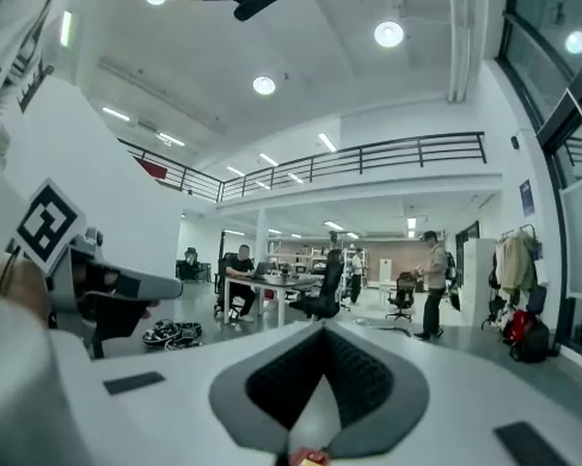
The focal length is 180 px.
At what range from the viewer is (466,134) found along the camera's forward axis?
2.35 meters

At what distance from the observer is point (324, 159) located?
4.61m

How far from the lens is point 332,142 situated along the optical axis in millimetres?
6496

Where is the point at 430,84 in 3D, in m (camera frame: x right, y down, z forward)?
(3.169, -3.649, 2.720)

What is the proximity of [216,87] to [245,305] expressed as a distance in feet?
20.96

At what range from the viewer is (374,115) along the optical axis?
12.464ft

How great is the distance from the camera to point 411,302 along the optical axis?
10.920 feet

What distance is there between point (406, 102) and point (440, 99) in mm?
843

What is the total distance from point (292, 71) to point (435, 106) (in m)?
3.91

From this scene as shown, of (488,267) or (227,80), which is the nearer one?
(488,267)

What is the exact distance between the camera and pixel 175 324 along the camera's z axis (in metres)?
2.02

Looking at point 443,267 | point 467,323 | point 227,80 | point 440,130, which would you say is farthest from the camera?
point 227,80

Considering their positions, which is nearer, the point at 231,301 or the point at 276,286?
the point at 276,286

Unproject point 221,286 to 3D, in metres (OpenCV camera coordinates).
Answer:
(-1.218, 0.913, 3.044)

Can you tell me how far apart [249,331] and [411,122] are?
17.400ft

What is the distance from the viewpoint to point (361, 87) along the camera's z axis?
3.74 meters

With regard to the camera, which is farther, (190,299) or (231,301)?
(190,299)

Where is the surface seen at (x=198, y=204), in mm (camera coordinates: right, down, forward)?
(-3266, -974, 6157)

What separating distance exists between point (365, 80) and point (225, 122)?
5.25 meters

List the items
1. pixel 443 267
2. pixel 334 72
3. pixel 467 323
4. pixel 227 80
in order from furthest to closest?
pixel 227 80, pixel 334 72, pixel 467 323, pixel 443 267

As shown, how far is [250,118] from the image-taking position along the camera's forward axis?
607.8 cm

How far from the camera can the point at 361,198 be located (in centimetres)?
355.4

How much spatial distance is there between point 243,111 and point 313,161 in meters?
3.58
